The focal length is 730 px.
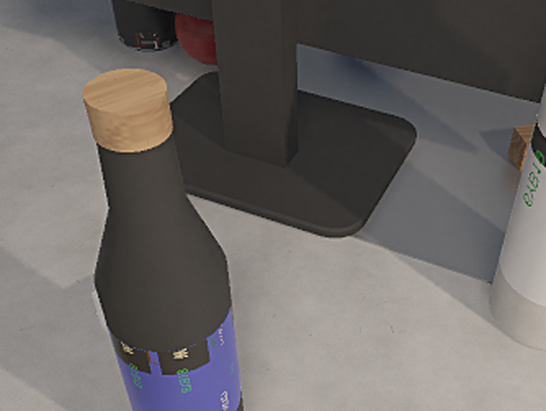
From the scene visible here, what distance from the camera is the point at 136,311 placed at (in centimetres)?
31.6

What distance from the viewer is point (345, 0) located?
521mm

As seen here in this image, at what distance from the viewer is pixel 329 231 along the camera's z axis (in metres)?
0.547

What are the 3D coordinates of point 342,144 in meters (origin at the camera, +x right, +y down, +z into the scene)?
(0.060, -0.051, 0.628)

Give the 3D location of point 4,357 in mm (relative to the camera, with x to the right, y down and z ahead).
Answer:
(-172, 99, 478)

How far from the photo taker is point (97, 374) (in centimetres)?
46.5

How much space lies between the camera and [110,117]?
0.270 meters

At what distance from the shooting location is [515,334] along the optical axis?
0.468 metres

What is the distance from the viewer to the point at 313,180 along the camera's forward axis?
59.1 cm

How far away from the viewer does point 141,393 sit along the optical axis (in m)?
0.359

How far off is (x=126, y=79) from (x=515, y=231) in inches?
10.28

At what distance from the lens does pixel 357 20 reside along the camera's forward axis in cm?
52.5

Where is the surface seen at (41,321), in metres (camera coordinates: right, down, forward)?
(-0.154, 0.079, 0.501)
